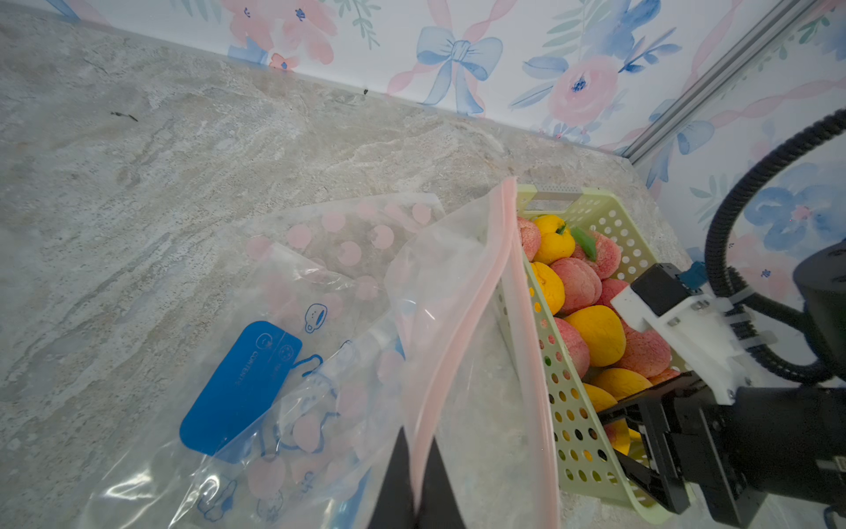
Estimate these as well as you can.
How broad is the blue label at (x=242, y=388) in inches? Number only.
1.9
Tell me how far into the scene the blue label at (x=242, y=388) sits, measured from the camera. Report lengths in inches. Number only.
8.9
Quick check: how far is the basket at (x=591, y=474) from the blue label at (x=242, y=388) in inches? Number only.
11.3
